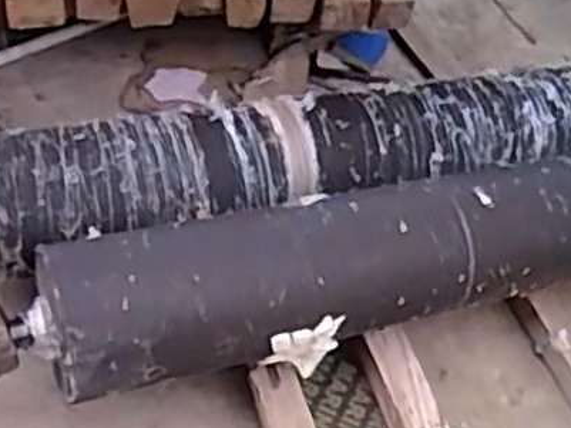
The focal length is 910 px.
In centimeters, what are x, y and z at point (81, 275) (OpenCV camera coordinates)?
(-29.5, 8.9, 135.2)

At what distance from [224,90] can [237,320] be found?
0.849m

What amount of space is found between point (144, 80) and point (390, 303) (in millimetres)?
887

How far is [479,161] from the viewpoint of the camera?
1704mm

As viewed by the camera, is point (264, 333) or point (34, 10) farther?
point (34, 10)

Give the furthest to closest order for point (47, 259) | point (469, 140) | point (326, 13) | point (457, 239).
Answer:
point (326, 13), point (469, 140), point (457, 239), point (47, 259)

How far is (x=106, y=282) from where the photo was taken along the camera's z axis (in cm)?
134.0

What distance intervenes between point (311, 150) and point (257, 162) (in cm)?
10.1

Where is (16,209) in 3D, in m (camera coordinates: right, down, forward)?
(-0.416, -0.007, 1.442)

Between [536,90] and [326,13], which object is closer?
[536,90]

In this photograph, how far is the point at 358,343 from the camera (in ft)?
5.383

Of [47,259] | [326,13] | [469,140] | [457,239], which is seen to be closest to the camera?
[47,259]

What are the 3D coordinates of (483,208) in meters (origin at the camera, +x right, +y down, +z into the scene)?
(0.345, -0.010, 1.572)

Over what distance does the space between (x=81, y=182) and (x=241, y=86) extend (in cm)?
70.7

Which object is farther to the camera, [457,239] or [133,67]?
[133,67]

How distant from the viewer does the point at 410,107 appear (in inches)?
66.22

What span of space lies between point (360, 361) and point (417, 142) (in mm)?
413

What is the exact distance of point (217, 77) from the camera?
6.866 ft

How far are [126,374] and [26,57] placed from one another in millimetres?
999

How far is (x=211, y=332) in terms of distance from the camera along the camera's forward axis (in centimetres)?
138.1

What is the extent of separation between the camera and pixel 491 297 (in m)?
1.595

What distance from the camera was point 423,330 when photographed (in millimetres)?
1679

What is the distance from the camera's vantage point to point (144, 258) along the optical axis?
1374mm
